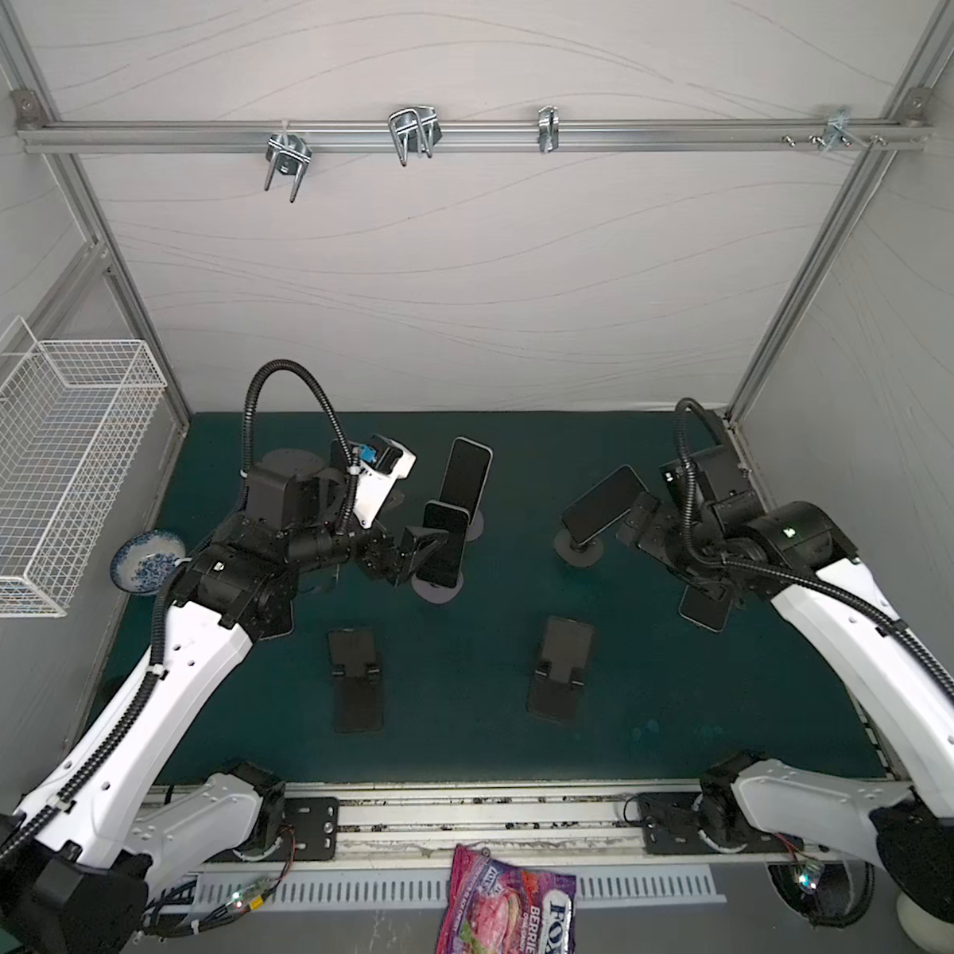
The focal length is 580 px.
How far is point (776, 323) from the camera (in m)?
1.093
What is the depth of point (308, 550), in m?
0.574
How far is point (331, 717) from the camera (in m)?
0.848
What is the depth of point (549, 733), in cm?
82.8
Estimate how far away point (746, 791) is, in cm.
63.3
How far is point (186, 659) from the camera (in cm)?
45.5
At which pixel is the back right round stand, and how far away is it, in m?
(585, 554), 1.031 m
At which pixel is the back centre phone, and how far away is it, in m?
(469, 464), 0.972 m
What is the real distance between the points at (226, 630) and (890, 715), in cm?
51.4
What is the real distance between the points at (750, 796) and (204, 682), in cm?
58.0
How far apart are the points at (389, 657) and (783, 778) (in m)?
0.534
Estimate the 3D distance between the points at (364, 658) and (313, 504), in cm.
36.7
